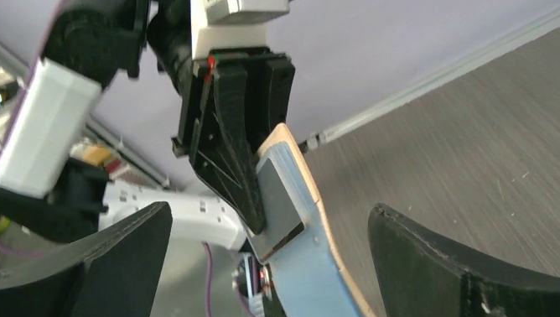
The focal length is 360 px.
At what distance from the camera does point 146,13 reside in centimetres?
30.2

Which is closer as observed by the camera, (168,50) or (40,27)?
(168,50)

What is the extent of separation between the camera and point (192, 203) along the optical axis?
0.497 m

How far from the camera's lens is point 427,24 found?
0.707 metres

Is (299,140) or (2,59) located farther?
(299,140)

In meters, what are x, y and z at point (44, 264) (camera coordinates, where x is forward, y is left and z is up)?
(0.082, 0.055, -0.025)

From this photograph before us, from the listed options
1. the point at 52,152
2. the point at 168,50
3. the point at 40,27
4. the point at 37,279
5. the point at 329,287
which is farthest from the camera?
the point at 40,27

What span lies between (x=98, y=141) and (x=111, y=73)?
480 millimetres

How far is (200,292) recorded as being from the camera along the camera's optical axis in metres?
0.672

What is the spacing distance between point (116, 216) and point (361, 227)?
0.373m

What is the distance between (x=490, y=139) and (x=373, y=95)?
0.283 m

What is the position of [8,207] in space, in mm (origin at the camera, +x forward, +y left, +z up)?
(376, 288, -52)

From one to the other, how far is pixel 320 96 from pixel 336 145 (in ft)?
0.404

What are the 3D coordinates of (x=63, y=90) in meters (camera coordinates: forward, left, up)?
(0.318, 0.192, 0.060)

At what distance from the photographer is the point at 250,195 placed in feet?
0.847

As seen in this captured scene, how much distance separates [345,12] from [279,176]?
52.2 cm

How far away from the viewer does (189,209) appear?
48.8cm

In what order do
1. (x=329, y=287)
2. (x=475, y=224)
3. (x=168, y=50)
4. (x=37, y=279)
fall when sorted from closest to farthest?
(x=37, y=279) < (x=329, y=287) < (x=168, y=50) < (x=475, y=224)

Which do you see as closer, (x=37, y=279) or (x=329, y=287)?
(x=37, y=279)

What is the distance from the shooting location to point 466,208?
534 millimetres

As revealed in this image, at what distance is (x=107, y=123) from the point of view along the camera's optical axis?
74.9 cm

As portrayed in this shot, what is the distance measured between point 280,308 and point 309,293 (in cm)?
36.4

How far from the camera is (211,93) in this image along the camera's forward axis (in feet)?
0.817
